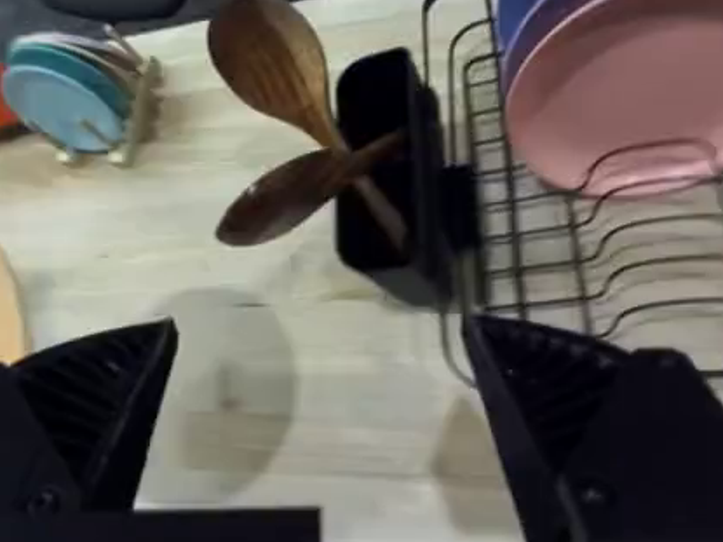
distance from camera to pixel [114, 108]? 0.584 meters
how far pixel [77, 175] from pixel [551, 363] 0.609 meters
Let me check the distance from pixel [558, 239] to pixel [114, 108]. 0.412 meters
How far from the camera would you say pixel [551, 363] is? 0.167 meters
